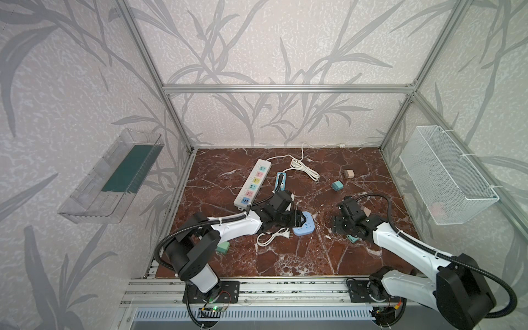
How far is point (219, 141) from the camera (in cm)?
125.9
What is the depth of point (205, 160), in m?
1.195
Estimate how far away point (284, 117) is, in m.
1.134
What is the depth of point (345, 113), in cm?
111.4
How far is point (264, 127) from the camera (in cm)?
118.4
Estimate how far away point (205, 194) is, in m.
1.050
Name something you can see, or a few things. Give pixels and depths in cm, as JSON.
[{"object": "teal adapter", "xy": [337, 185], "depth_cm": 104.2}, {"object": "pink adapter", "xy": [349, 173], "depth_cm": 109.0}, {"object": "white bundled strip cable", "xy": [297, 164], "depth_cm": 112.3}]
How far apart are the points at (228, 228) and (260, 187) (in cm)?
54.7
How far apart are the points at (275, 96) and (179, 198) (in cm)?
72.4
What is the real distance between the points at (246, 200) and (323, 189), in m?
0.399
